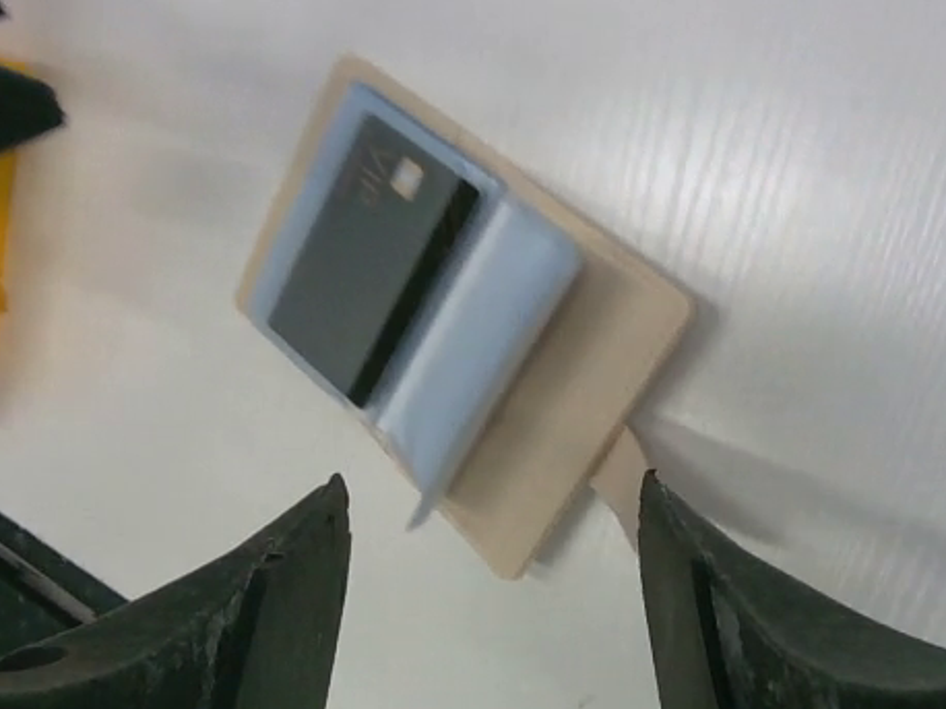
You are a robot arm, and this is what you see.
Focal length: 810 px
Does the ray from the fingers go within 0.035 m of the black card located at (393, 216)? Write 1 for yes and 0 for no.
Answer: 0
How far must I push the gripper forward so the fingertips line up with the black card located at (393, 216) in m? A rough figure will do. Digits only.
Answer: 0.13
